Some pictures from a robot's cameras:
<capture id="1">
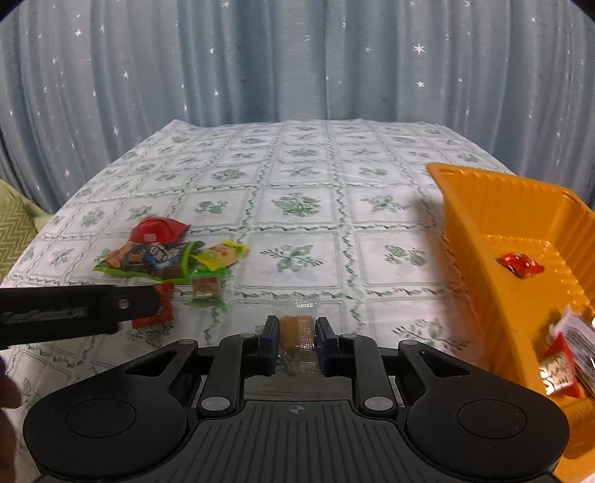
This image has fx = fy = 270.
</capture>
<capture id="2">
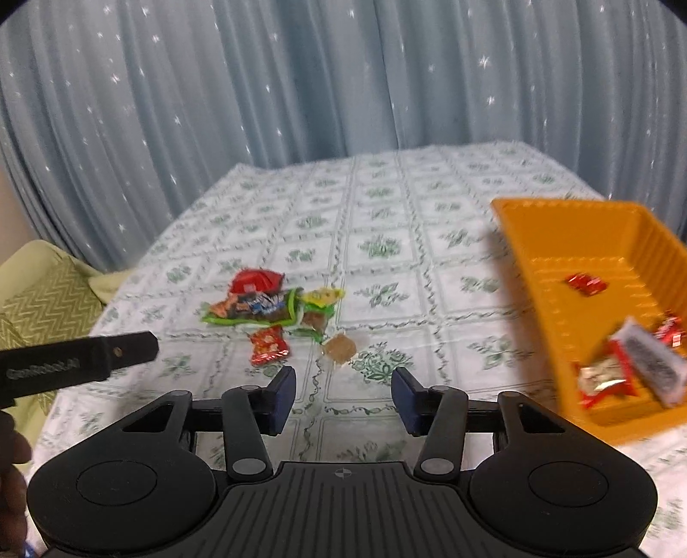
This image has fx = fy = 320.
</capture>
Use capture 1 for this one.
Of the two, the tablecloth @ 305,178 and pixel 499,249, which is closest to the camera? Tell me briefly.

Going with pixel 499,249.

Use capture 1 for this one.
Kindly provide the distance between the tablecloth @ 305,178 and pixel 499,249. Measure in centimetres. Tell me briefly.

Estimated: 24.7 cm.

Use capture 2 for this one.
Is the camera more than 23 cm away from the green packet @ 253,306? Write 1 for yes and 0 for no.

1

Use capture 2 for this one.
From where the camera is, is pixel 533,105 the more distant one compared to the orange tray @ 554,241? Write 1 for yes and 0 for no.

1

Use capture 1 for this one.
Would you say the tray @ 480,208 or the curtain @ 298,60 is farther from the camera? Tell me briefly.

the curtain

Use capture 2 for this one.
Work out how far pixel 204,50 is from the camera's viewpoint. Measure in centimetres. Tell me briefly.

It's 58.7 cm away.

